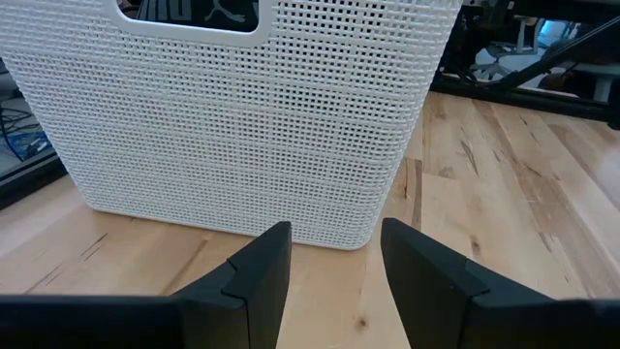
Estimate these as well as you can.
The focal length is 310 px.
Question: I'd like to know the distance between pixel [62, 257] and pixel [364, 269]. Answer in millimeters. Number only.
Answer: 236

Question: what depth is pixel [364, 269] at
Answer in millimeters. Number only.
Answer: 255

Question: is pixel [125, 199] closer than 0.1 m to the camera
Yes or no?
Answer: no

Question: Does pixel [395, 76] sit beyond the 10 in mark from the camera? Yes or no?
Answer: no

